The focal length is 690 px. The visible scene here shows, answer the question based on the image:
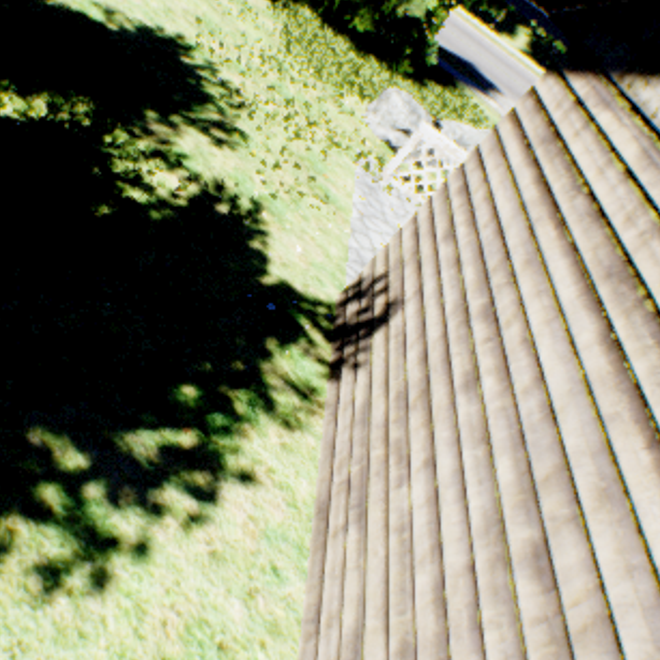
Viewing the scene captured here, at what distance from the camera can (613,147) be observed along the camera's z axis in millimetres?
4939

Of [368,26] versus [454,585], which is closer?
[454,585]

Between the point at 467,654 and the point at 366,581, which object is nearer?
the point at 467,654

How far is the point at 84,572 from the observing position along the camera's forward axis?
4.08 m

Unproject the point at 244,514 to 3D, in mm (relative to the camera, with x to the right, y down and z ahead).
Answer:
(-685, 1398, 5202)

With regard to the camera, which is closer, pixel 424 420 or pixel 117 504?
pixel 117 504

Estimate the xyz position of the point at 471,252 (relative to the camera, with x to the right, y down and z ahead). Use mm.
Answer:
(1112, -641, 5877)

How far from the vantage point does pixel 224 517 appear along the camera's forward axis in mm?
5068

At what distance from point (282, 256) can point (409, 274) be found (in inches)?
76.0

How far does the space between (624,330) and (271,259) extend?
472 centimetres

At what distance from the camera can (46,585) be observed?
387cm

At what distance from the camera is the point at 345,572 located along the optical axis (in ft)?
15.7

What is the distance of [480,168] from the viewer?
22.0 feet

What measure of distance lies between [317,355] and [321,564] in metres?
2.54

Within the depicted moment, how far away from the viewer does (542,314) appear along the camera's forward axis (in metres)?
4.54

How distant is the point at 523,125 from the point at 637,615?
460 centimetres

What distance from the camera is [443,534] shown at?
415 cm

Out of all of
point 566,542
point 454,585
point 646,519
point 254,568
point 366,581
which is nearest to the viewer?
point 646,519

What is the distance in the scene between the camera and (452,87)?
20.9 m

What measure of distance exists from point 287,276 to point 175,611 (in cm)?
434

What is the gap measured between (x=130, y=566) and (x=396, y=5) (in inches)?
604

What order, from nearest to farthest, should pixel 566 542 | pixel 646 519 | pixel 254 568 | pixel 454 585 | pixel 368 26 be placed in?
pixel 646 519
pixel 566 542
pixel 454 585
pixel 254 568
pixel 368 26

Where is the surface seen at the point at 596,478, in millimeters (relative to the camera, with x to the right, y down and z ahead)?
(1204, 688, 3450)
